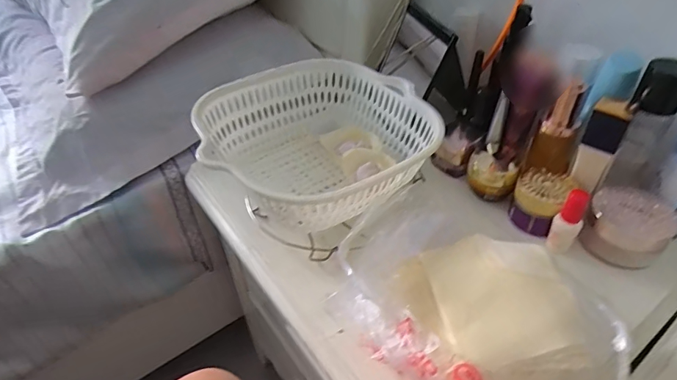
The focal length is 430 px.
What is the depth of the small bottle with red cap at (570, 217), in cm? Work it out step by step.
Edges: (587, 192), (550, 252)
True size ≈ 6.5 cm
Size in the image = √((587 - 550)² + (252 - 192)²) = 70 px
Distance from the camera = focal length × true size / size in the image = 430 × 6.5 / 70 = 39.9 cm
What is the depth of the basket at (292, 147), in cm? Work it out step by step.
Edges: (192, 126), (444, 126)
True size ≈ 25.8 cm
Size in the image = 444 - 192 = 252 px
Distance from the camera = focal length × true size / size in the image = 430 × 25.8 / 252 = 44.0 cm
